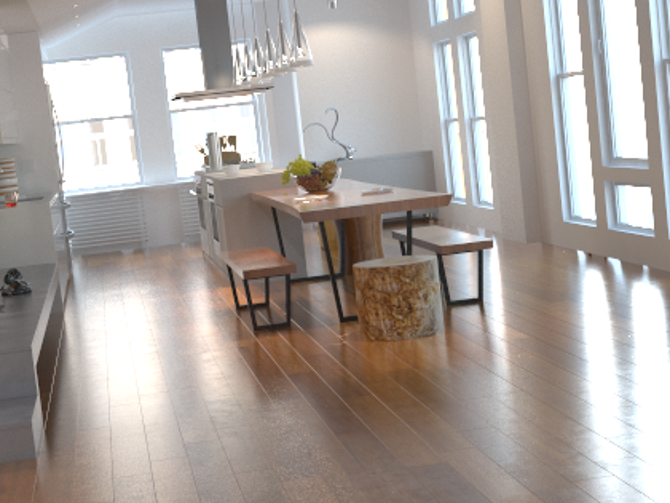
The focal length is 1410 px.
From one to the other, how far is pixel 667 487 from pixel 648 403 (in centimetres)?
118

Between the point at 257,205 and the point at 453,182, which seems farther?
the point at 453,182

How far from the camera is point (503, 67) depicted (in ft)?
38.5

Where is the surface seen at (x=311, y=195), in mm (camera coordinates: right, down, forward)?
(-149, -356, 9031)

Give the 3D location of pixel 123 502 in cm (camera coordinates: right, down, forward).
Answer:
(-72, 86, 481)

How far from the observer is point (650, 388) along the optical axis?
5723mm

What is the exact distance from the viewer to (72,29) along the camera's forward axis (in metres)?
14.2

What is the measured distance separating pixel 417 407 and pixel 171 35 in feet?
33.9

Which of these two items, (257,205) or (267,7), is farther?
(267,7)

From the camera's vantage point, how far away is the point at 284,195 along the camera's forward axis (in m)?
9.90

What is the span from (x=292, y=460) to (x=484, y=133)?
27.9 feet

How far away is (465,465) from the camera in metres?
4.83

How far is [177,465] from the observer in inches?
207

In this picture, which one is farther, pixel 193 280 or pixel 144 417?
pixel 193 280

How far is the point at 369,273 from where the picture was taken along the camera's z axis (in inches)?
298

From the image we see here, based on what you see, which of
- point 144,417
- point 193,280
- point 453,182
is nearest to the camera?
point 144,417

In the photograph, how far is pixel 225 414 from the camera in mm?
6097

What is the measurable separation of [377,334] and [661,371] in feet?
6.34

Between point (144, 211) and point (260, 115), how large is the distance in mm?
1672

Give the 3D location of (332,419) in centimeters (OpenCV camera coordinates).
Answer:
(-1, 68, 578)

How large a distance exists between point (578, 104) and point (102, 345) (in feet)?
13.8

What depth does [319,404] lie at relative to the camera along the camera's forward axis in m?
6.09

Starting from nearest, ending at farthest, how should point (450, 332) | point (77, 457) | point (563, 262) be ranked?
point (77, 457) < point (450, 332) < point (563, 262)
